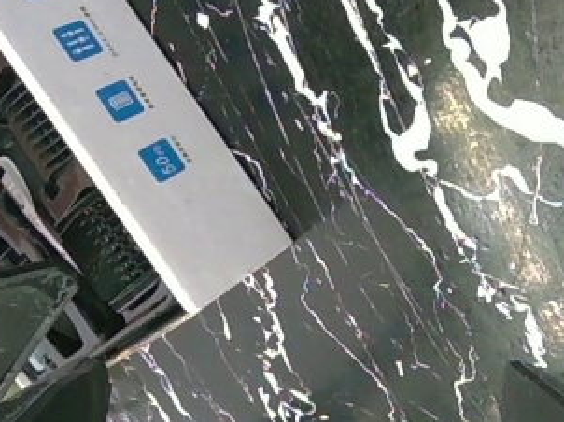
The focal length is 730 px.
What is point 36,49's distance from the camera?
0.290 metres

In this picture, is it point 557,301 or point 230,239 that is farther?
point 230,239

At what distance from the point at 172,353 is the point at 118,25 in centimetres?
22.1

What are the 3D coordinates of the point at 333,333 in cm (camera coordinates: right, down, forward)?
(2.4, 5.7, 33.5)

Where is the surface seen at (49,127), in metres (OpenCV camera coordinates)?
(-0.102, -0.036, 0.327)

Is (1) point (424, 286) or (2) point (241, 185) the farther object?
(2) point (241, 185)

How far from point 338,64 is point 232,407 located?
253 mm

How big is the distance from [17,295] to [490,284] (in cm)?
18.4

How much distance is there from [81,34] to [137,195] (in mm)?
71

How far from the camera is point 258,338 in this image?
0.381m

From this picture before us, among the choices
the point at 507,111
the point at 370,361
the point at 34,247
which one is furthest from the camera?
the point at 34,247

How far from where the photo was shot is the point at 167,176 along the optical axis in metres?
0.298

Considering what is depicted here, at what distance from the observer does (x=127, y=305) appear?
0.344 m

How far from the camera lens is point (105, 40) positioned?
30.7cm

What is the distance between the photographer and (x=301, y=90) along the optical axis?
0.912 feet

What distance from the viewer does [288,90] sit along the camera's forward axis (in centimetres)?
28.2

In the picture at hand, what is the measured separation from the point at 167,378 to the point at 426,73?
1.034 feet

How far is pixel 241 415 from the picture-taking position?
0.436 metres

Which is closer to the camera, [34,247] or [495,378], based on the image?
[495,378]

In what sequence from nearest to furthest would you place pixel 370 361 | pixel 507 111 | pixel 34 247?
pixel 507 111 → pixel 370 361 → pixel 34 247

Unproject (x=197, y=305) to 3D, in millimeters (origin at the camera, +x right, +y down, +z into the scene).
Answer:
(-33, 37, 285)

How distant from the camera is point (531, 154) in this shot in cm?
22.3

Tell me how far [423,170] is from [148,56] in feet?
0.429
